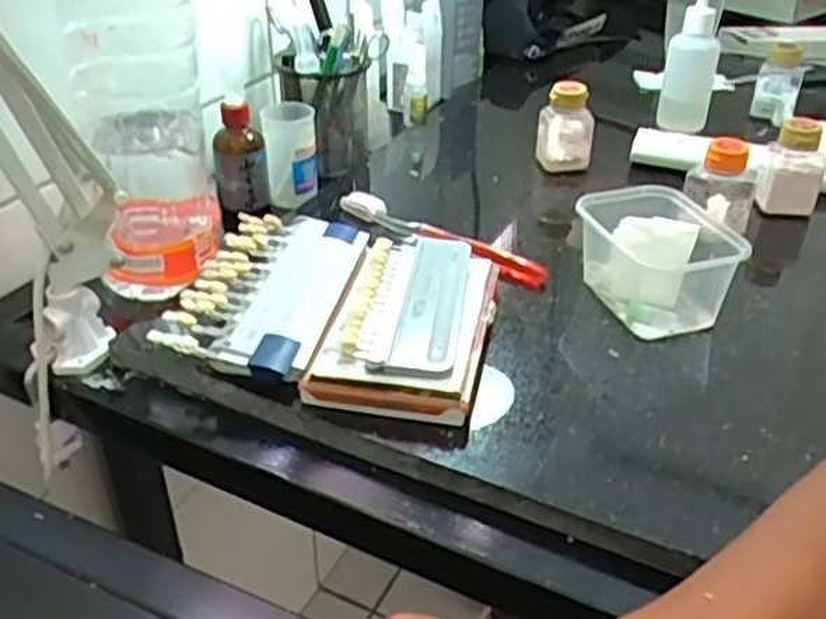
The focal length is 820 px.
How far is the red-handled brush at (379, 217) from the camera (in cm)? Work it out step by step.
Edges: (341, 197), (547, 281)
Real size parallel to the image plane ≈ 16.7 cm
Size in pixels = √((547 − 341)² + (281 − 197)²) = 222 px
Depth = focal length × real size ÷ size in pixels = 820 × 16.7 ÷ 222 = 61.7 cm
